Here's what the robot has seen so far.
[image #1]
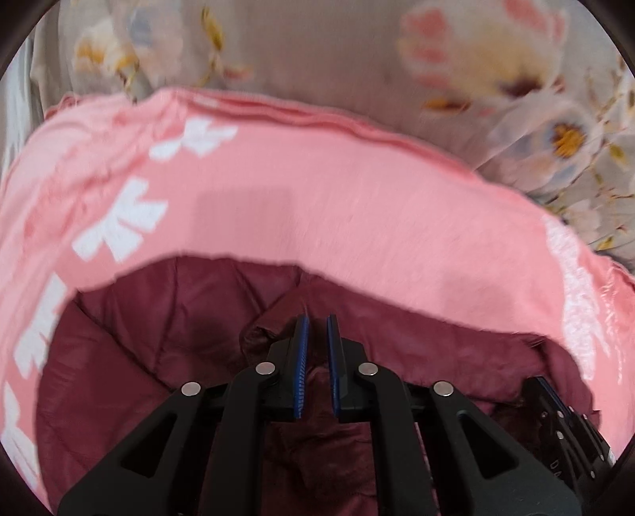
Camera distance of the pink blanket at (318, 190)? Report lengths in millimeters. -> Approximately 223 mm.
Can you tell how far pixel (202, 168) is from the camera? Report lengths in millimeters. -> Roughly 228 mm from the viewpoint.
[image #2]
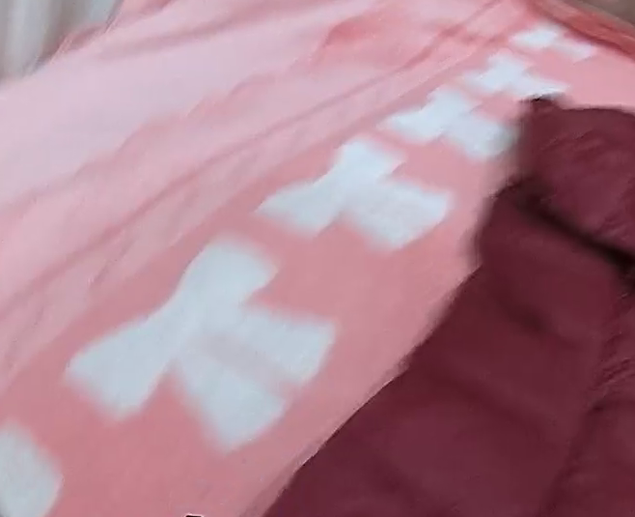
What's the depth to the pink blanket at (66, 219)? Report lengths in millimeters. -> It's about 328 mm away.
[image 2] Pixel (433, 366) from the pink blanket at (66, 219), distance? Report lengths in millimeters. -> The distance is about 225 mm.
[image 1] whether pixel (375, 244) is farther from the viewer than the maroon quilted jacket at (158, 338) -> yes
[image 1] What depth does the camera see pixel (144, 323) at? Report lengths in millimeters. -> It's about 122 mm away.
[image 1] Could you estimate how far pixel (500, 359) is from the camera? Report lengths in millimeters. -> 141 mm.
